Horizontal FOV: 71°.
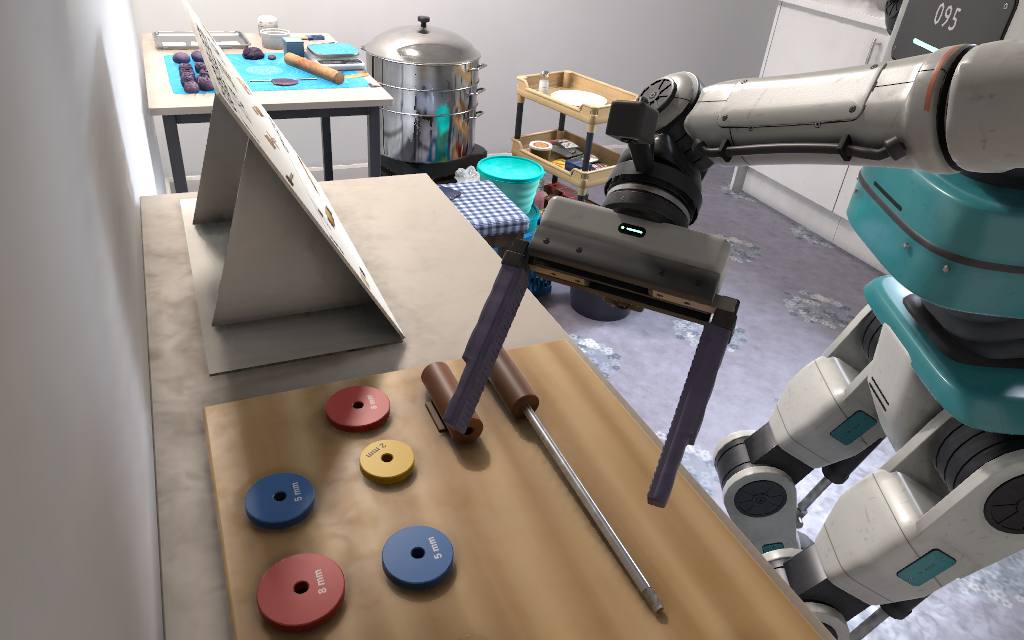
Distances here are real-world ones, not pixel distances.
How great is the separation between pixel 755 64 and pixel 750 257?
56.45 inches

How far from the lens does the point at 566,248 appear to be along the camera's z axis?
488mm

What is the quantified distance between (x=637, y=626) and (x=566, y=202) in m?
0.291

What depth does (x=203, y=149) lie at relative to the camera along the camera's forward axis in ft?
9.398

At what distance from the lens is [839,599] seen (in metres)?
0.959

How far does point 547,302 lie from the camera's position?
2.487m

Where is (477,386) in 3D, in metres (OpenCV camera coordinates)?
(-0.023, 0.045, 0.483)

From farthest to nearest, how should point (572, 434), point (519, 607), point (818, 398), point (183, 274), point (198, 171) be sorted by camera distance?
point (198, 171) → point (818, 398) → point (183, 274) → point (572, 434) → point (519, 607)

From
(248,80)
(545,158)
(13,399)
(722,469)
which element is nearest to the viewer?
(13,399)

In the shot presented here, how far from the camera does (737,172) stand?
350.1 centimetres

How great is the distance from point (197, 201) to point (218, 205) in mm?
26

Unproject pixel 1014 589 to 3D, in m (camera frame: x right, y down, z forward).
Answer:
(1.129, 0.605, 1.603)

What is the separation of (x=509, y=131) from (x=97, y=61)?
2766 millimetres

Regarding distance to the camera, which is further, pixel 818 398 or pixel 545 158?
pixel 545 158

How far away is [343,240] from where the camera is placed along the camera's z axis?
2.621ft

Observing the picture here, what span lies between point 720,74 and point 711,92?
11.684 feet

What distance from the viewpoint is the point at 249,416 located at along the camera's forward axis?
615 millimetres

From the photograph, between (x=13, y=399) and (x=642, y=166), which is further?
(x=642, y=166)

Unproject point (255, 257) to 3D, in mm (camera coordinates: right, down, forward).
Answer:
(-259, -63, 722)

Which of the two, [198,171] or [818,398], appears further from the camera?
[198,171]

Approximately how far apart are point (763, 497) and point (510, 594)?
821 mm

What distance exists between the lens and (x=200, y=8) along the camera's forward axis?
2606 millimetres

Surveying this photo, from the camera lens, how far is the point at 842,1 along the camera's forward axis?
295.5cm
